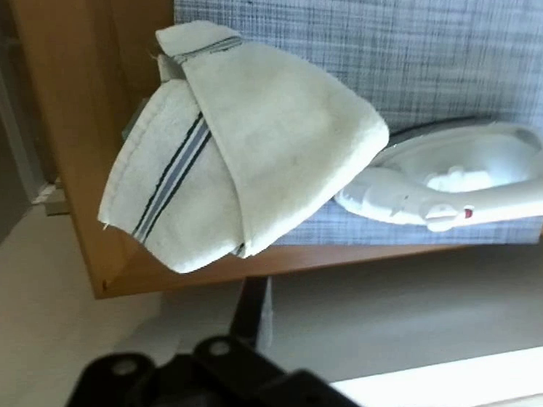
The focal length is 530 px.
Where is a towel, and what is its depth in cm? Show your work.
Position in the image: (255, 135)
Edges: (195, 269), (286, 53)
Span in the image = sqrt((286 - 195)^2 + (269 - 53)^2) = 234 px
True span ≈ 19.2 cm
Distance = focal length * true span / span in the image = 530 * 19.2 / 234 = 43.5 cm
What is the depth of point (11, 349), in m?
0.701
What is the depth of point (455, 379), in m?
0.610
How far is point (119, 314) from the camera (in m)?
0.741
